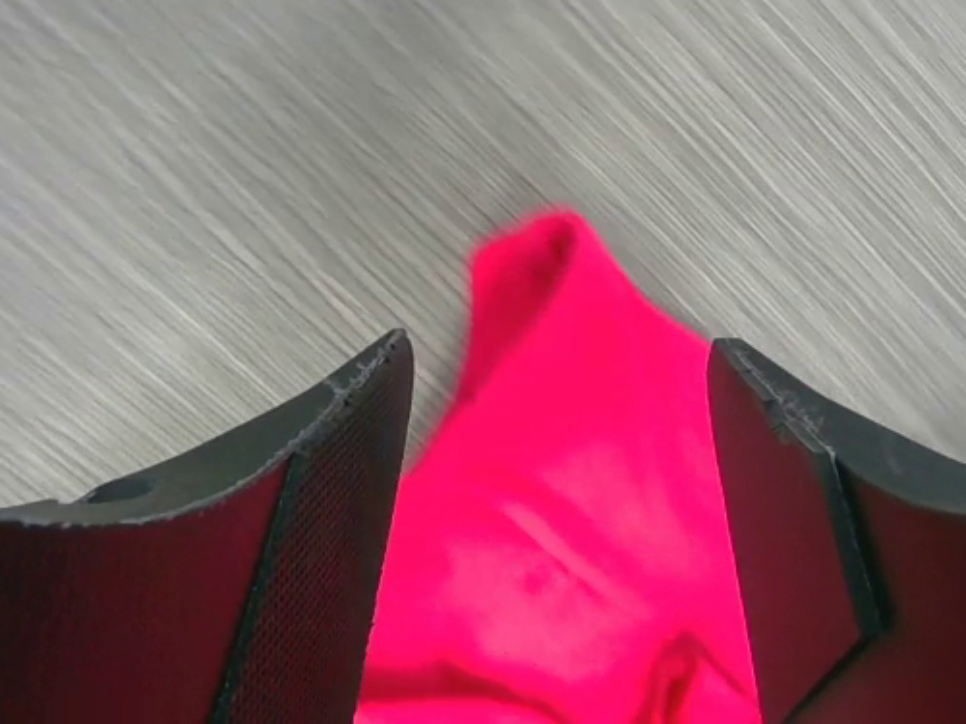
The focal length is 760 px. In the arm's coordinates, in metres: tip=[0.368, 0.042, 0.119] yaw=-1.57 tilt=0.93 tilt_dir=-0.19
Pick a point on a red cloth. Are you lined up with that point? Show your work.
Red cloth: at (557, 587)
Going straight down, the gripper lands at: (493, 329)
Gap right in the picture ≈ 0.020 m
Gap up in the picture ≈ -0.083 m
Picture right, in the arm's axes = (cos(yaw), sin(yaw)) = (cos(-1.57), sin(-1.57)) = (0.001, -1.000)
Picture up, in the arm's axes = (-sin(yaw), cos(yaw)) = (1.000, 0.001)
Move = gap right · picture right + gap up · picture up = 0.020 · (0.001, -1.000) + (-0.083) · (1.000, 0.001) = (-0.083, -0.020) m
New position = tip + move = (0.368, 0.042) + (-0.083, -0.020) = (0.285, 0.022) m
Distance to move = √((-0.083)² + (-0.020)²) = 0.085 m
Lined up (within 0.02 m)? 0.085 ≥ 0.02, so no
